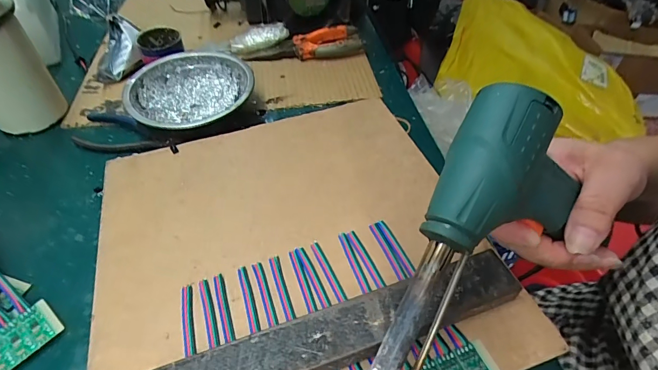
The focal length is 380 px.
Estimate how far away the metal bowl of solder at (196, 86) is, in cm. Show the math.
Edge pixels: (123, 106), (253, 73)
Physical span: about 14.3 cm
Apparent span = sqrt((253 - 123)^2 + (106 - 73)^2) = 134 px
Distance = focal length * physical span / apparent span = 380 * 14.3 / 134 = 40.6 cm
